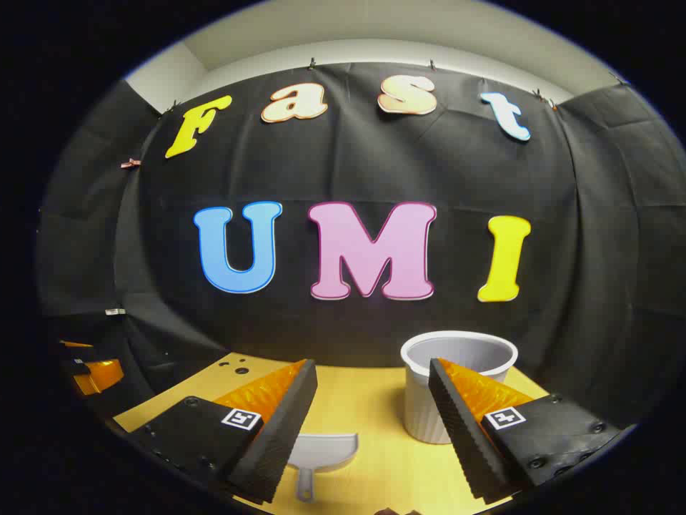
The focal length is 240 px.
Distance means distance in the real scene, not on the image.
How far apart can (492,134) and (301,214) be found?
749mm

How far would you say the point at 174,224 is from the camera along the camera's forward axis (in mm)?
743

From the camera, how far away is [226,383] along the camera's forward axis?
57.7 cm

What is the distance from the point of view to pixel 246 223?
708 millimetres

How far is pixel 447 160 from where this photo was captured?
2.002ft

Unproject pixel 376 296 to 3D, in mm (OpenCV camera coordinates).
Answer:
(98, 132, 665)

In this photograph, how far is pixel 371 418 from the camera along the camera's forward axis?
42.8 centimetres

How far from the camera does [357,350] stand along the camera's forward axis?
690 millimetres

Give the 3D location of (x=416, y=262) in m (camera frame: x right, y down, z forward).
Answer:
(0.212, 0.015, 0.634)

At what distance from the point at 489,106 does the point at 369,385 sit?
48.23 inches

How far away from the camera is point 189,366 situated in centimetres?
70.6

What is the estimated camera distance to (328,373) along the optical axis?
690 mm

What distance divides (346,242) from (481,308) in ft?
1.594

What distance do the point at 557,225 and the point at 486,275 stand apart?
38.7cm

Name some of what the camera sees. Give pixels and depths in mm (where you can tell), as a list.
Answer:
- grey dustpan (321, 455)
- bin (419, 405): 294 mm
